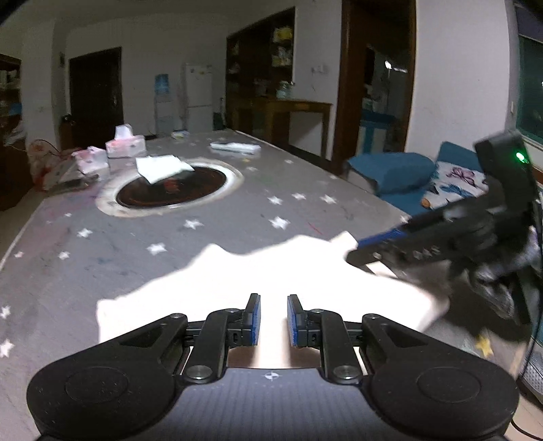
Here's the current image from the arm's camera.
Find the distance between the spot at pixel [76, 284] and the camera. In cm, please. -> 22.1 centimetres.
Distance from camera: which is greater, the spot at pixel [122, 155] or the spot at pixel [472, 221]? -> The spot at pixel [122, 155].
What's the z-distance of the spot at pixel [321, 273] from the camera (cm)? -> 23.7 centimetres.
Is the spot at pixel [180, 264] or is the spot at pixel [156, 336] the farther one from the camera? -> The spot at pixel [180, 264].
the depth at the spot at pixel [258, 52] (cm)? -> 317.7 centimetres.
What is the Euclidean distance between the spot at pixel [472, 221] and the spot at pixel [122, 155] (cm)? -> 87.0 centimetres.
